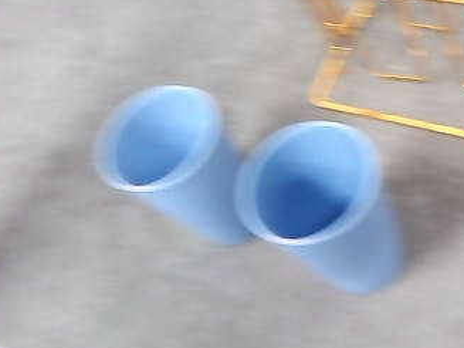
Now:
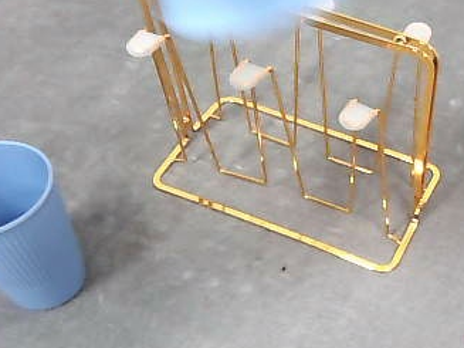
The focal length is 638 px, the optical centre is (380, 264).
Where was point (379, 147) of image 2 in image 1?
out of view
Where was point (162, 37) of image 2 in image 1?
out of view
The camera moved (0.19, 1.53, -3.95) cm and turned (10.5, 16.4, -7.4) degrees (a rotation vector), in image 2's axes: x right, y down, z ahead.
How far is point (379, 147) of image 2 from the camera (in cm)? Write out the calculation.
Same point in image 1: out of view, so can't triangulate
Depth by eye ≈ 56.1 cm
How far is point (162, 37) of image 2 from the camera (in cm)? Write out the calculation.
Same point in image 1: out of view, so can't triangulate
Depth by eye ≈ 43.7 cm
